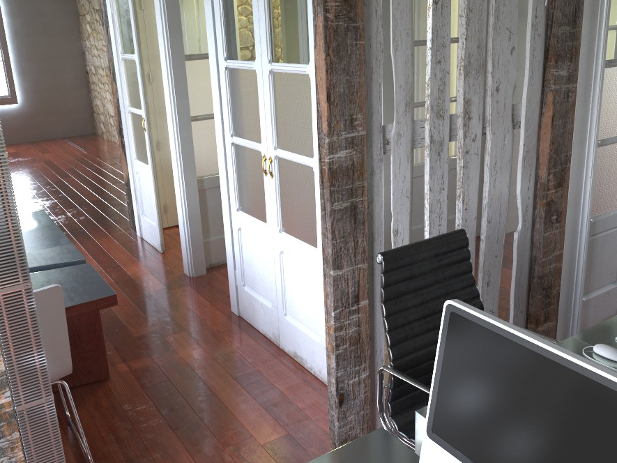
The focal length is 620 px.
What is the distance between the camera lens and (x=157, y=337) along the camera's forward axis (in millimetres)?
3793

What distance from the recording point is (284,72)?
295cm

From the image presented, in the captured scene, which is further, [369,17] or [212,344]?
[212,344]

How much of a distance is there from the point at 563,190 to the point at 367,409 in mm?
1471

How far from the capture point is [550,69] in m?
2.86

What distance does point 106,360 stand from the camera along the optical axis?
3.33 meters

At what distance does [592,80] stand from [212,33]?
202 centimetres

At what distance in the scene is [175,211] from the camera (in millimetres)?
5789

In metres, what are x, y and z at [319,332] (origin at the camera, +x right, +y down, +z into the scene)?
(0.06, 0.52, 3.19)

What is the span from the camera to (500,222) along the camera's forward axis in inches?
117

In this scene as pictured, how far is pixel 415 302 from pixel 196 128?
2.74 metres

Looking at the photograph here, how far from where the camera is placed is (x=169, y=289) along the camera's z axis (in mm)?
4459

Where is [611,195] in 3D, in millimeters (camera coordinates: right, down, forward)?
(1688, -201, 3459)

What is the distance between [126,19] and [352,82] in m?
3.15

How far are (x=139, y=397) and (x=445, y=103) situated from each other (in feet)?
6.88

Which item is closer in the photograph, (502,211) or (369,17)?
(369,17)

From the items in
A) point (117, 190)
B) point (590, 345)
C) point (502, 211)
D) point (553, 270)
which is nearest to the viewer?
point (590, 345)

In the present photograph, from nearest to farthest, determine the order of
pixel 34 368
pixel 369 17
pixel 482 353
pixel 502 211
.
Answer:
pixel 482 353 → pixel 34 368 → pixel 369 17 → pixel 502 211

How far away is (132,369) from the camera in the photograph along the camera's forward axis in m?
3.45

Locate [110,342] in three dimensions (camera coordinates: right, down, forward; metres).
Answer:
(-1.20, 0.67, 3.75)

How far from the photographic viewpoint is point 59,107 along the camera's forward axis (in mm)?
10829

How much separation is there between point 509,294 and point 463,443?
9.82 feet

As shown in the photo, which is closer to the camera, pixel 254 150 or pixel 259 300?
pixel 254 150
